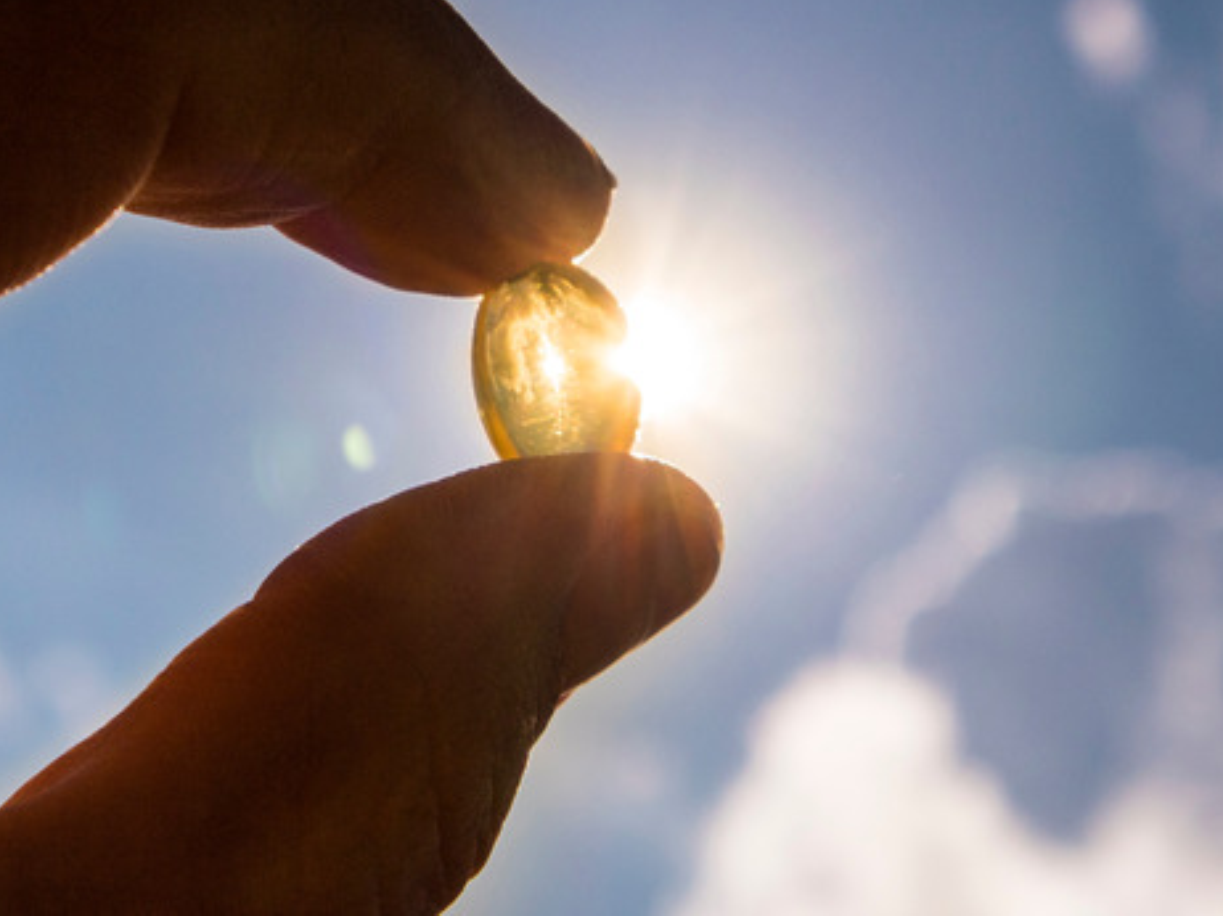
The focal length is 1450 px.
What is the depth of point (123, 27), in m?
0.061
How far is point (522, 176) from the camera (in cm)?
8.1
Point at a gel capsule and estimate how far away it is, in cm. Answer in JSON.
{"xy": [551, 366], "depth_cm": 9.6}
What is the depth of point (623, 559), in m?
0.077
